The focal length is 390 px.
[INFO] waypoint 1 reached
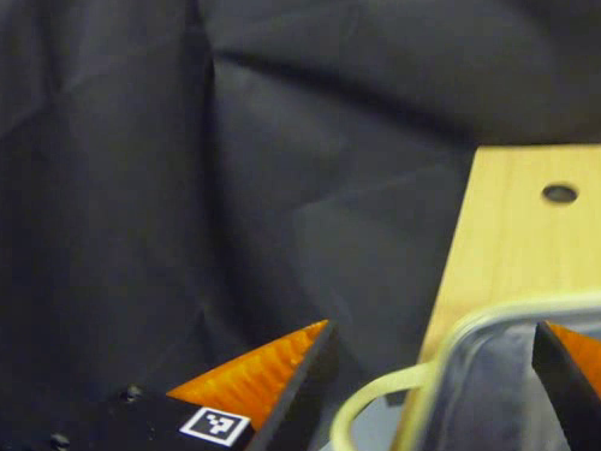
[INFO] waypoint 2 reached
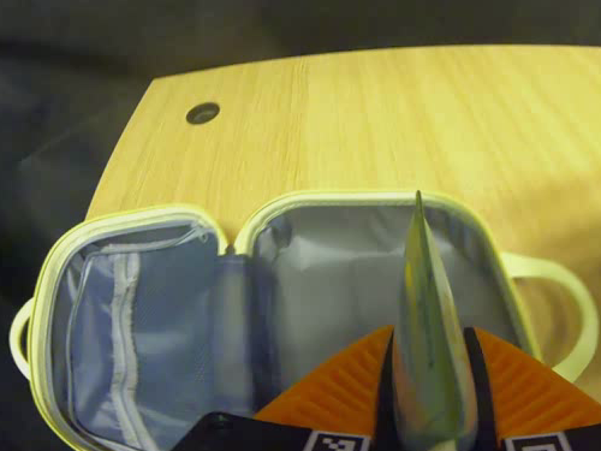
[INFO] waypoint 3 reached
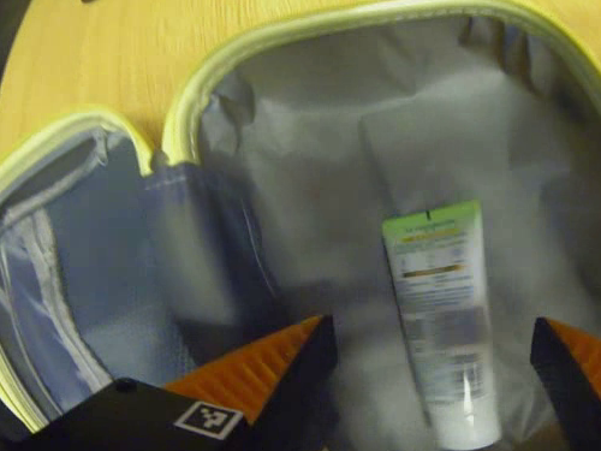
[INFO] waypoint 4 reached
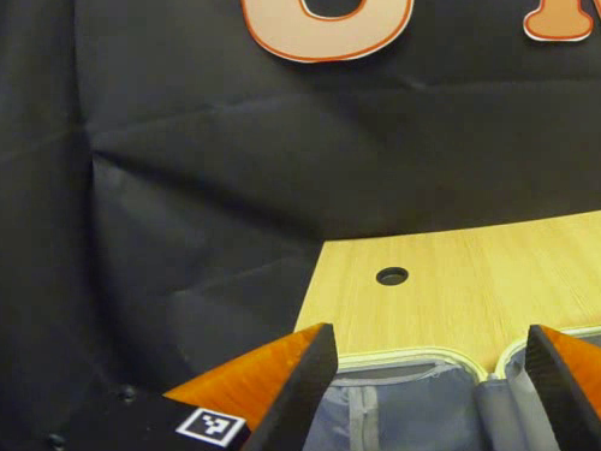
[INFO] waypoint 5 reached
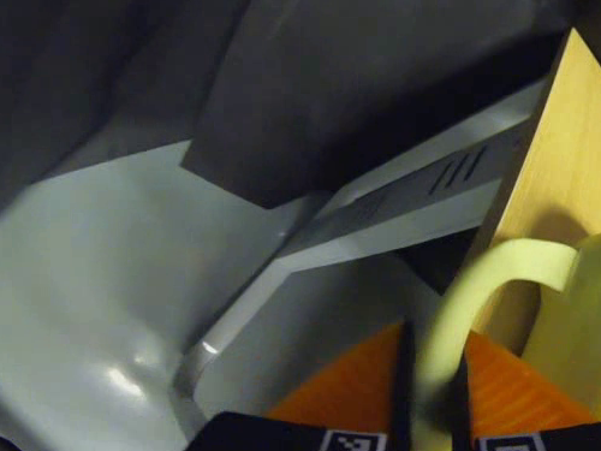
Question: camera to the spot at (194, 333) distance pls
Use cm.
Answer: 79.3 cm or so.

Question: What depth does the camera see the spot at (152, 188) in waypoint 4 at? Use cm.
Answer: It's 80.5 cm away.

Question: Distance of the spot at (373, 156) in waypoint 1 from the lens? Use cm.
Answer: The spot at (373, 156) in waypoint 1 sits about 68.3 cm away.

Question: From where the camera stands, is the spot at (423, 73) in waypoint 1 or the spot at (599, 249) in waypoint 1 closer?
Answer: I'd say the spot at (599, 249) in waypoint 1.

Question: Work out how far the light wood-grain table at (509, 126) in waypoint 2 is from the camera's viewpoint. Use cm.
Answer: Looks like 43.7 cm.

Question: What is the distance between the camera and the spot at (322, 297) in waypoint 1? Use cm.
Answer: About 82.7 cm.

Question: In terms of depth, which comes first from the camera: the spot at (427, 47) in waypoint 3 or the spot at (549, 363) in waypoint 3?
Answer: That's the spot at (549, 363) in waypoint 3.

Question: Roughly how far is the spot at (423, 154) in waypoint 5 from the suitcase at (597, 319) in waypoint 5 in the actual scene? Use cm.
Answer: About 60.6 cm, straight-line.

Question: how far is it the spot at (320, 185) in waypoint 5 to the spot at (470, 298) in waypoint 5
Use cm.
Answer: Roughly 78.1 cm in a straight line.

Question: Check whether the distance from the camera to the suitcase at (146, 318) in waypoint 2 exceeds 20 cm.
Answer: yep

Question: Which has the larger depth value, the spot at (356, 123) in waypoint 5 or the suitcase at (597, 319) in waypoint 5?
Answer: The spot at (356, 123) in waypoint 5, I'd say.

